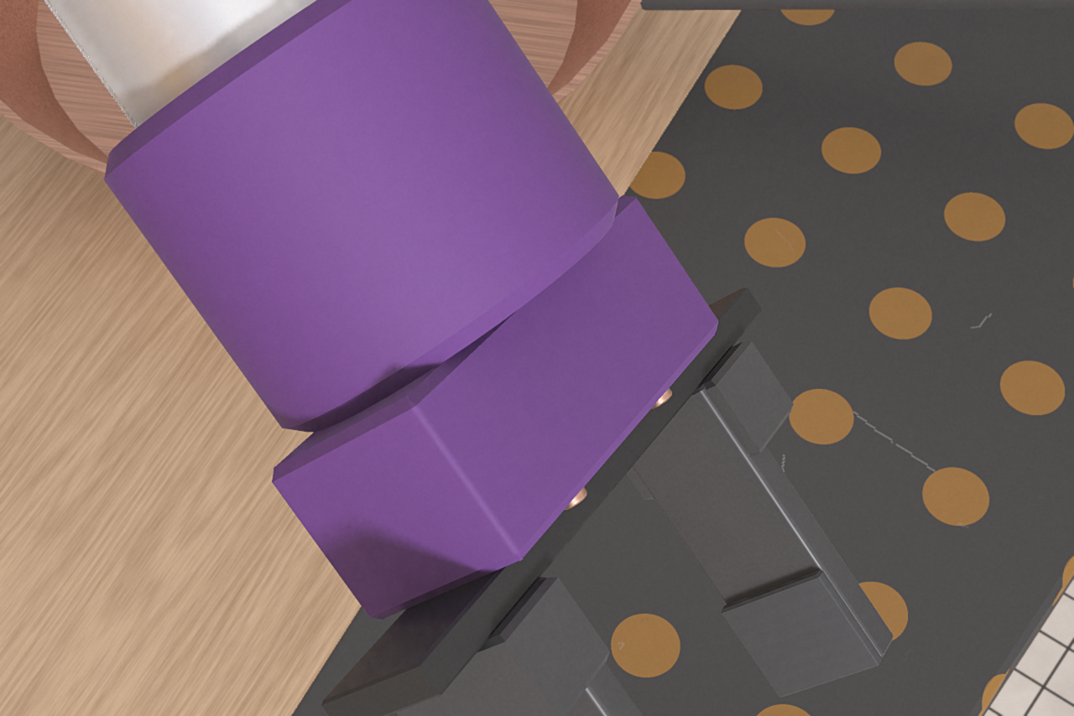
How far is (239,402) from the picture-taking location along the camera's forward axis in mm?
583

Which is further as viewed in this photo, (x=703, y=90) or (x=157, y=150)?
(x=703, y=90)

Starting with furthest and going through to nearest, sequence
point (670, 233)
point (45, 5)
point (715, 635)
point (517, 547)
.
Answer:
point (45, 5)
point (670, 233)
point (715, 635)
point (517, 547)

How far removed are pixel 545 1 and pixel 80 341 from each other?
0.648 ft

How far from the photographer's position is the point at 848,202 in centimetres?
62.2

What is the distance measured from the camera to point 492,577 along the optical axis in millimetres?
293

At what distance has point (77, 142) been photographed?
615 mm

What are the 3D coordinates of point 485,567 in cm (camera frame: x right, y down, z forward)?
(-0.8, 3.2, 29.3)

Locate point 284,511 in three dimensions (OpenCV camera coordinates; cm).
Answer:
(-7.4, 4.5, 56.3)

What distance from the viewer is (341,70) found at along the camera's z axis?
0.29 m

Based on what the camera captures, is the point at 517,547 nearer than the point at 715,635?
Yes

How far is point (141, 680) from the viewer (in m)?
0.54

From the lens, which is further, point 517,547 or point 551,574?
point 551,574

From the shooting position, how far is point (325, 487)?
0.989 ft

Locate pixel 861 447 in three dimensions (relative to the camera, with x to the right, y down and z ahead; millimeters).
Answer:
(96, 26, 573)

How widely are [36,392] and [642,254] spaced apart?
30.0 cm

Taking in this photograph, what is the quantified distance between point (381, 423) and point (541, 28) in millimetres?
387

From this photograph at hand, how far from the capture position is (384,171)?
0.29m

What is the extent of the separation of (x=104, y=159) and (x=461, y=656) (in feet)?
1.21

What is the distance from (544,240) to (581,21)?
0.37 meters

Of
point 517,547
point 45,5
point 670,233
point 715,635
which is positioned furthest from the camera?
point 45,5

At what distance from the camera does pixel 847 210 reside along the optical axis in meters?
0.62

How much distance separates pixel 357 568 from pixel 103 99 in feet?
1.23
